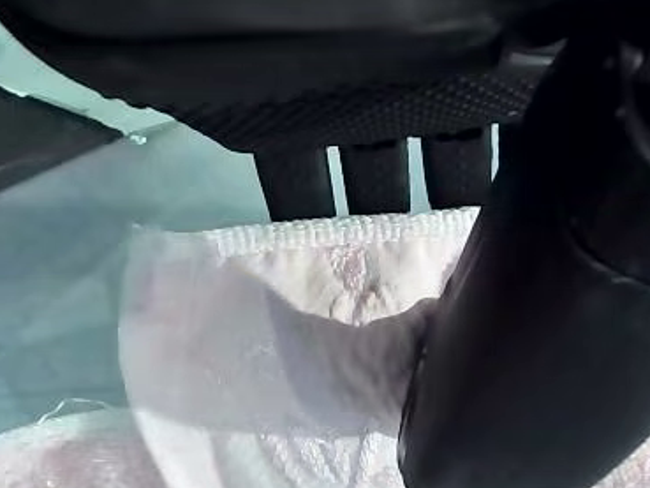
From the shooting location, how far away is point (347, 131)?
0.272ft

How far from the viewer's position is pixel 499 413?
58 millimetres

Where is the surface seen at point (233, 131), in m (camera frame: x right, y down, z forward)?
(-0.013, -0.017, 0.087)

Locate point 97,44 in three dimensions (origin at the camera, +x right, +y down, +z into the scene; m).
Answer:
(-0.023, -0.020, 0.063)

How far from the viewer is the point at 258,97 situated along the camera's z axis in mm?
74

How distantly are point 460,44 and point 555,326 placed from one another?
33 millimetres

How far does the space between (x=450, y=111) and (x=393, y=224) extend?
0.114ft

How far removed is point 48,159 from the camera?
1.390ft

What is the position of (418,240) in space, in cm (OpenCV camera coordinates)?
(1.8, -0.1, 10.3)

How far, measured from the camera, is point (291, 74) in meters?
0.068

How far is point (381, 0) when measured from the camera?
0.054 m

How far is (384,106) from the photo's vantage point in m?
0.075

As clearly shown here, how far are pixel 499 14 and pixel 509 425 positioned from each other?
44mm

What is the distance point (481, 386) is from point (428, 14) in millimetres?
41

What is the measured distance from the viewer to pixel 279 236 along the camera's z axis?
115 mm

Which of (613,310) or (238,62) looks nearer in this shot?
(613,310)

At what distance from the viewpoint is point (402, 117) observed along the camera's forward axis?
78 mm

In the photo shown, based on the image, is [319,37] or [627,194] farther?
[319,37]
